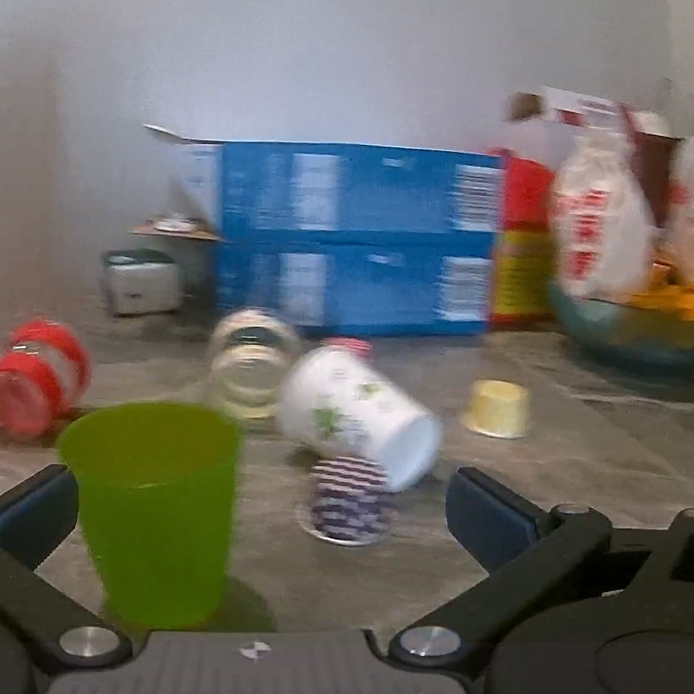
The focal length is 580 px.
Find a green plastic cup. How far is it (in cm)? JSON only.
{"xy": [177, 483], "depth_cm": 19.5}
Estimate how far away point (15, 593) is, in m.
0.064
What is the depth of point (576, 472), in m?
0.338
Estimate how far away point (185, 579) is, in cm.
21.6
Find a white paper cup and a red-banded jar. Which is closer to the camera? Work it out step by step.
White paper cup: pixel (337, 406), depth: about 33.3 cm
Red-banded jar: pixel (38, 381), depth: about 37.6 cm
Compare the depths: 33.3 < 37.6
Closer to the camera: white paper cup
